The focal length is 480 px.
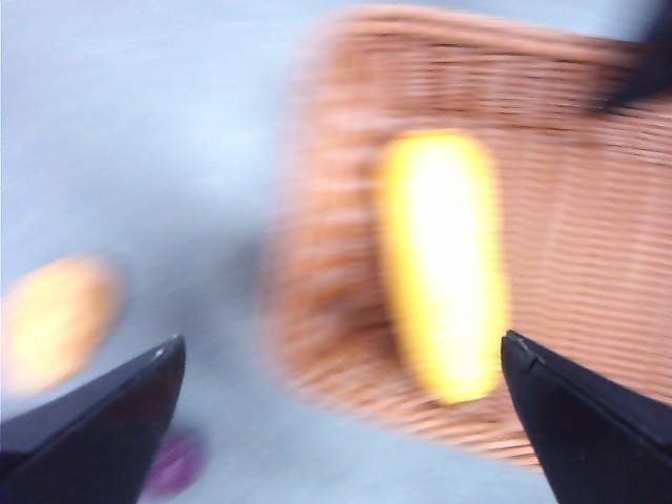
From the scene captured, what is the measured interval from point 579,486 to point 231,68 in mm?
426

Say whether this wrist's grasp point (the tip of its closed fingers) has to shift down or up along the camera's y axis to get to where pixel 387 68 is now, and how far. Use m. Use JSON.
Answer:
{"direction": "up", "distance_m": 0.129}

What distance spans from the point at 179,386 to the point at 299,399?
215 millimetres

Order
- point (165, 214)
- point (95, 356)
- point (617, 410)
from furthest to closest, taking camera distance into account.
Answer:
point (165, 214)
point (95, 356)
point (617, 410)

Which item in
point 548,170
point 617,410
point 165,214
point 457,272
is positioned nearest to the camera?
point 617,410

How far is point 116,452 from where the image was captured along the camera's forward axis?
3.84 inches

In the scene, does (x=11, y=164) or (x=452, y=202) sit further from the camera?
(x=11, y=164)

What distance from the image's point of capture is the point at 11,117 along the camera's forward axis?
0.43 metres

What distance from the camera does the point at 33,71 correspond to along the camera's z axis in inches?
17.72

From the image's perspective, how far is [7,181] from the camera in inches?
16.19

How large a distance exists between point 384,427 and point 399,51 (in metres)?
0.23

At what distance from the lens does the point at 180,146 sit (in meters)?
0.41

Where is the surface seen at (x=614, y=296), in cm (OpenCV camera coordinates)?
(16.4, 2.7, 29.1)

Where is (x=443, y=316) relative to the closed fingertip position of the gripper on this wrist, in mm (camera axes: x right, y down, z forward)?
(52, 7, 118)

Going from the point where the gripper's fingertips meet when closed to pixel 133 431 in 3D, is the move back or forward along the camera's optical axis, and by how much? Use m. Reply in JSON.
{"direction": "back", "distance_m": 0.029}

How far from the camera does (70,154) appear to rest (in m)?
0.41

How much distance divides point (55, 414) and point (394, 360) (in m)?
0.21

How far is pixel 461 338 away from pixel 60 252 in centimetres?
32.2

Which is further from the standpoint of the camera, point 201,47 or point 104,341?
point 201,47

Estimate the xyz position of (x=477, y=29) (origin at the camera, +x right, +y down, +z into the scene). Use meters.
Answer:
(0.067, -0.112, 0.240)

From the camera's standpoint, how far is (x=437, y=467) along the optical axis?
30.9 cm

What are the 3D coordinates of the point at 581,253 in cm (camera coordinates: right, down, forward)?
(14.2, 0.0, 28.7)

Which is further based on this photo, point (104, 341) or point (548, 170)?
point (104, 341)

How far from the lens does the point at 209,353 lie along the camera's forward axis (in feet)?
1.13

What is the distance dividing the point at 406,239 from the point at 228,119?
23.4 centimetres

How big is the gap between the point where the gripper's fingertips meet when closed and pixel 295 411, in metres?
0.21

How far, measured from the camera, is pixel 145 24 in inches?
18.07
